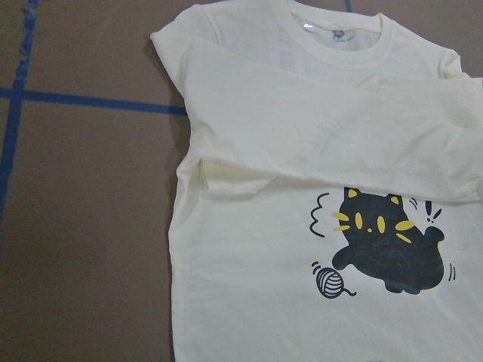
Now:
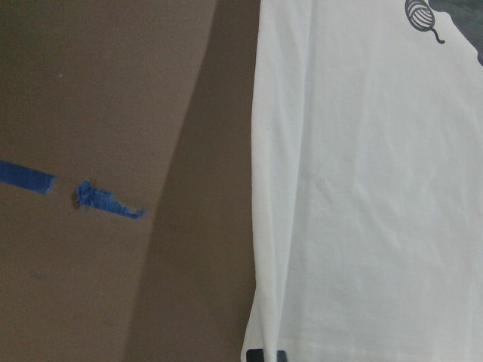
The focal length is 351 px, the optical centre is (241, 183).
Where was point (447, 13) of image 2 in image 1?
[351, 264]
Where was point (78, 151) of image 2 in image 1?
out of view
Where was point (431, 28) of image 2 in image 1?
[342, 289]
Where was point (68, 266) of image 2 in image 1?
out of view
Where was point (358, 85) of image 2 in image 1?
out of view
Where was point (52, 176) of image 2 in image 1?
out of view
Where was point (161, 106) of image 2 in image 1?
out of view
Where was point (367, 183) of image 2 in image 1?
out of view
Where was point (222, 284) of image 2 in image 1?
out of view
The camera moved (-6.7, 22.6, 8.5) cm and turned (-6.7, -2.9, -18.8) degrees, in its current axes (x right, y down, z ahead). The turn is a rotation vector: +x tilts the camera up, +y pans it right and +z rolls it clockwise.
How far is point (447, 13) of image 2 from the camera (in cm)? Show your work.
Match in image 1: (351, 264)
Lens distortion: small
Corrected for the turn = (351, 264) rotated by (6.7, 2.9, 18.8) degrees = (342, 257)
Disparity in y = 257 - 13 = 244 px
Pixels from centre = 257 - 183 = 74 px
Depth = (focal length × move down - pixels from centre × move ahead) / disparity = (351 × 22.6 - 74 × 8.5) / 244 = (7932.6 - 629) / 244 = 7303.6 / 244 = 29.9 cm
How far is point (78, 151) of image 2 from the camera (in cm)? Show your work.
Match in image 1: out of view, so can't triangulate
Depth by eye ≈ 18.5 cm
